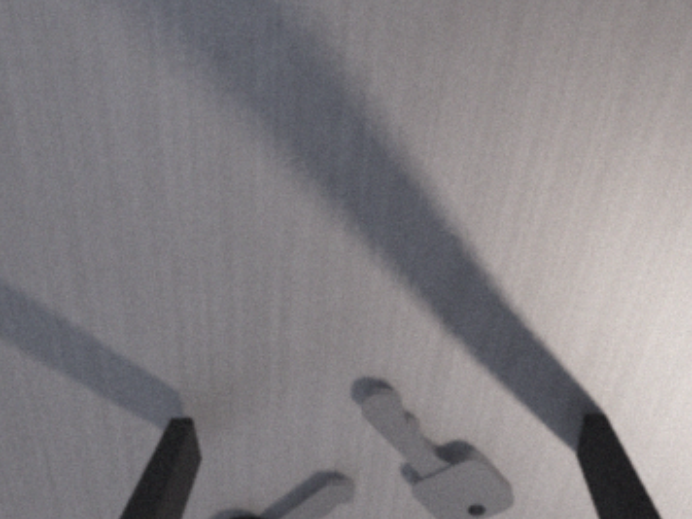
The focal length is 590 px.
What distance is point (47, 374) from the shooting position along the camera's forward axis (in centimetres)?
12.6

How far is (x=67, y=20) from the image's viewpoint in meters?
0.089

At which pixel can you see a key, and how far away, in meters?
(440,475), 0.126 meters

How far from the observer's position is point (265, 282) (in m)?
0.109

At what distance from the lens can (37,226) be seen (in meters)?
0.108
